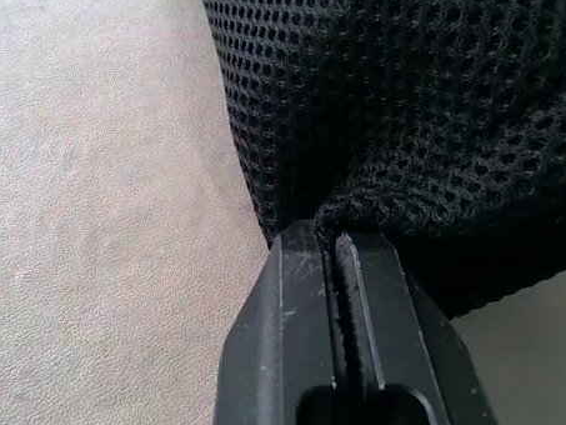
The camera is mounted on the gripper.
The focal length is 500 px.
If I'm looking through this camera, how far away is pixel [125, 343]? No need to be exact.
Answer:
It's roughly 11 centimetres from the lens.
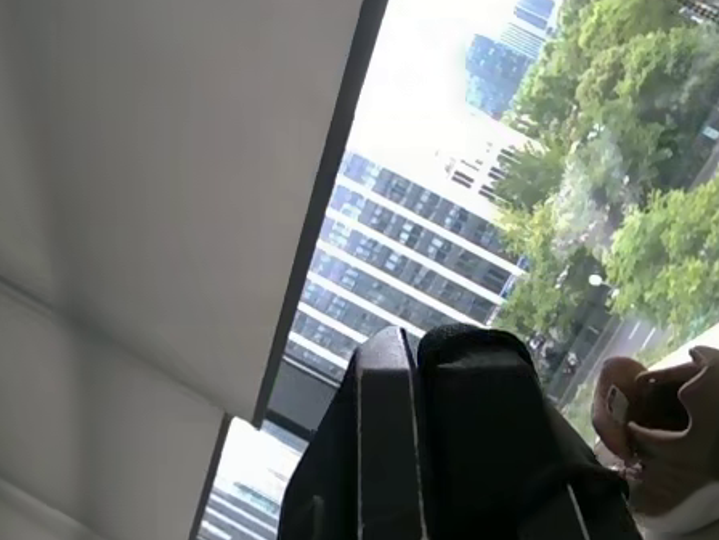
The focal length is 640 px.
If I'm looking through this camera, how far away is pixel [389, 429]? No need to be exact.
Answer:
It's roughly 6 centimetres from the lens.
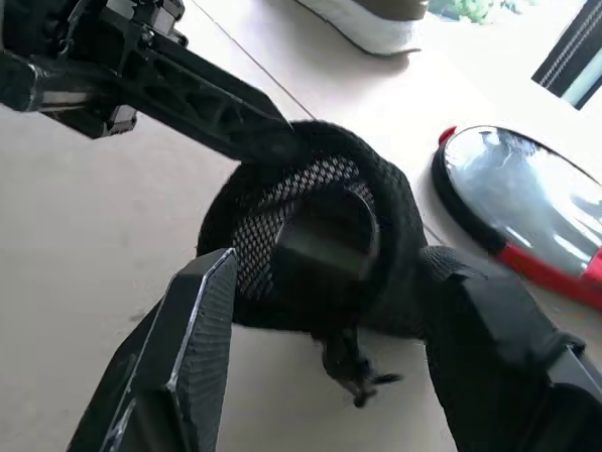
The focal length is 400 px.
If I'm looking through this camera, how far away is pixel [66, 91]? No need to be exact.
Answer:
It's roughly 11 centimetres from the lens.
